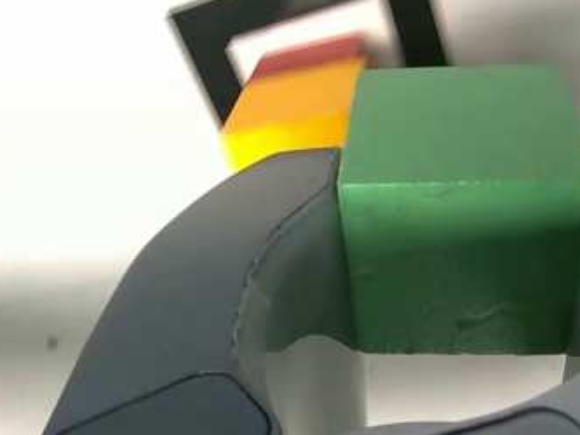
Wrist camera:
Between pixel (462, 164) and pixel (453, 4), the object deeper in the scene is pixel (453, 4).
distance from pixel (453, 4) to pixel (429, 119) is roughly 15.0cm
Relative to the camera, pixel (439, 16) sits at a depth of 24.6cm.
